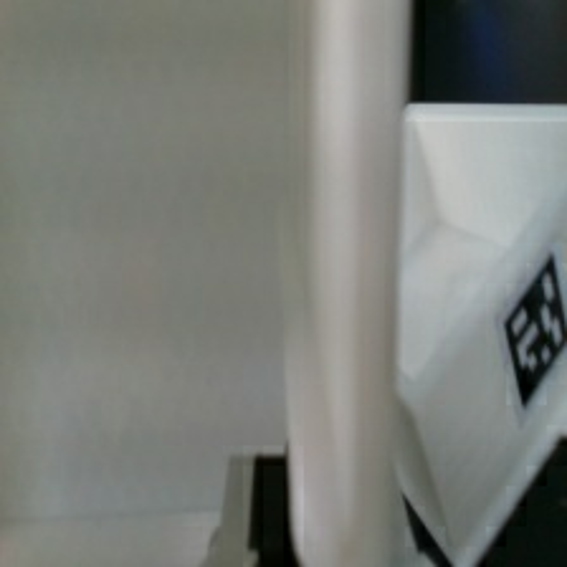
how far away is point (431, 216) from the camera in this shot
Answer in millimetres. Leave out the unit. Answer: 232
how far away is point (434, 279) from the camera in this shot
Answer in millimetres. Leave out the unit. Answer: 204
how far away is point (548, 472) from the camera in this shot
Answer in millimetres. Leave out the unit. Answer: 125
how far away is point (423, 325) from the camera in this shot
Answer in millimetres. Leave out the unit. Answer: 190
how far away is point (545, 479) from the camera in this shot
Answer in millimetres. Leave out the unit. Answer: 124
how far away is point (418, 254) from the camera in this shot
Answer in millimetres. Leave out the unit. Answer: 222
